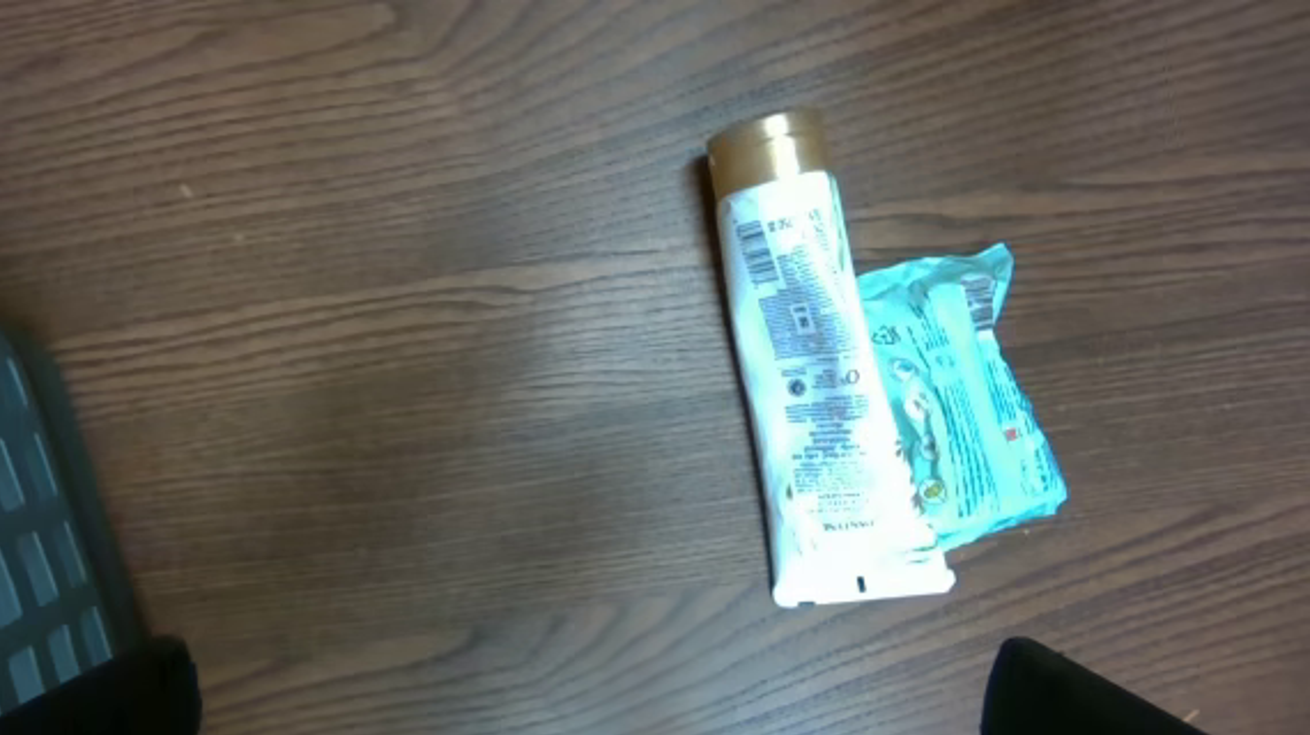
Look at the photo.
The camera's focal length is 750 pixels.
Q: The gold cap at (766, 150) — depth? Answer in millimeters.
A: 294 mm
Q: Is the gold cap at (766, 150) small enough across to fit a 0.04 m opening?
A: Yep
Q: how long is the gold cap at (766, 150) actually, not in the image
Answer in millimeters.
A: 45 mm
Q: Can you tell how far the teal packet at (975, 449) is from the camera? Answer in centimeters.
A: 31.8 cm
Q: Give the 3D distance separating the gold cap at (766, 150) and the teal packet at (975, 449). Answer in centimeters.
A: 15.5 cm
